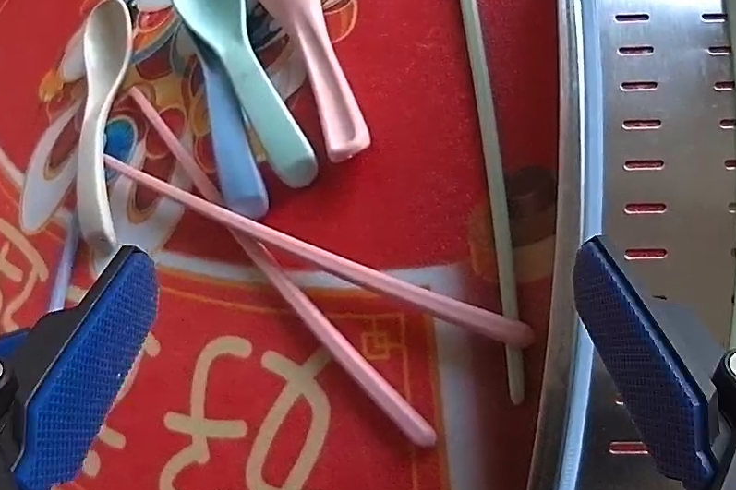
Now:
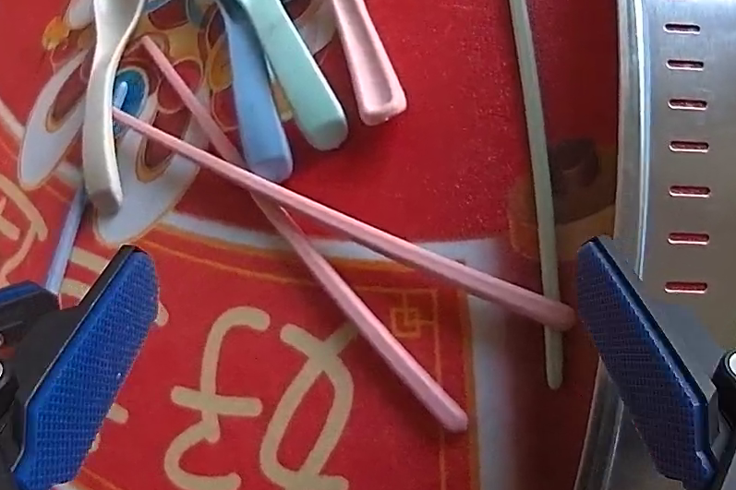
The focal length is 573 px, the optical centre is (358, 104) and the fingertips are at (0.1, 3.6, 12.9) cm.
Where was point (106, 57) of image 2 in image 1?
[97, 107]
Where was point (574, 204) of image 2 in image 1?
[531, 228]
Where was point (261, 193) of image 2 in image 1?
[240, 230]
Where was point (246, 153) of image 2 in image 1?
[225, 193]
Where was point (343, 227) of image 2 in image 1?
[315, 259]
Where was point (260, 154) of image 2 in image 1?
[238, 194]
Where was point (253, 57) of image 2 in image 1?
[229, 104]
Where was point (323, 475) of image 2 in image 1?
out of view
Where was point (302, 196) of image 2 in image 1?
[278, 231]
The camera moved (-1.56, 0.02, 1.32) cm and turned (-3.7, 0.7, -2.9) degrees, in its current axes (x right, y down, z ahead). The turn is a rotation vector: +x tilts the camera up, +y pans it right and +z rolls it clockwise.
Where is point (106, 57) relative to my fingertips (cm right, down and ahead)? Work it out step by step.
Same point in image 1: (97, 107)
Lens distortion: too large to triangulate
Depth ~ 25.7 cm
Right of the camera ~ -12.2 cm
Down from the camera ~ -2.2 cm
From the fingertips = (right, down, depth) - fingertips = (-12.2, -2.2, 25.7) - (0.1, 3.6, 12.9) = (-12.3, -5.8, 12.8) cm
Would closing now pinch that exact spot? no
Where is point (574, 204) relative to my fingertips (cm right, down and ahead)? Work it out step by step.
Same point in image 1: (531, 228)
Lens distortion: too large to triangulate
Depth ~ 17.4 cm
Right of the camera ~ 7.0 cm
Down from the camera ~ 3.3 cm
From the fingertips = (right, down, depth) - fingertips = (7.0, 3.3, 17.4) - (0.1, 3.6, 12.9) = (6.9, -0.3, 4.5) cm
Would closing now pinch that exact spot? no
